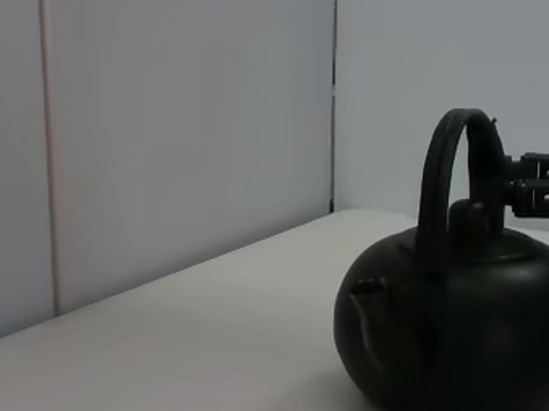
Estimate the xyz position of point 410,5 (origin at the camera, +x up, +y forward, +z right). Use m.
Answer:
(0.191, 0.946, 0.130)

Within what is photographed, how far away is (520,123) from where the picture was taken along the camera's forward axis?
0.918m

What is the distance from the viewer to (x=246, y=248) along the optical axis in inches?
33.82

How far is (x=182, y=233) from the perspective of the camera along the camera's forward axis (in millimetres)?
795

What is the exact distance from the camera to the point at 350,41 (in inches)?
38.69

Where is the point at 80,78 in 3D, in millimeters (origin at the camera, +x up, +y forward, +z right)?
(86, 671, -131)

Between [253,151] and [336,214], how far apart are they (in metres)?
0.155

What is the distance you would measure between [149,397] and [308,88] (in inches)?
18.81

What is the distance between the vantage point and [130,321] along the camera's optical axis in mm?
665

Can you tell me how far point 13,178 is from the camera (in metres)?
0.629

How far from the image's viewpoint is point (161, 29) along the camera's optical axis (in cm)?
74.2

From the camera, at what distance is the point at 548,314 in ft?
1.530

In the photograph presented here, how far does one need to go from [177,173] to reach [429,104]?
0.298m

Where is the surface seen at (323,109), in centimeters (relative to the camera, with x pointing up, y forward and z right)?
(9.6, 98.1, 4.8)

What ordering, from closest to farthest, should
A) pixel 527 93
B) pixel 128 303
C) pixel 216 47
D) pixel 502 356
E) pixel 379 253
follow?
pixel 502 356
pixel 379 253
pixel 128 303
pixel 216 47
pixel 527 93

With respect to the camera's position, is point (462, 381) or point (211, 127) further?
point (211, 127)

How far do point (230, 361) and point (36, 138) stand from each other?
19.5cm

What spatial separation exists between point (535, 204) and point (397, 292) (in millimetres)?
115

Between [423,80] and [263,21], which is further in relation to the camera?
[423,80]

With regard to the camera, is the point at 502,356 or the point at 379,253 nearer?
the point at 502,356

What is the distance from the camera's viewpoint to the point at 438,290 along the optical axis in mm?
464

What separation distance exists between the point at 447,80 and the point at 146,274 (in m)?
0.365

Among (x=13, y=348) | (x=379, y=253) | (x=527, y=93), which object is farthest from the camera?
(x=527, y=93)
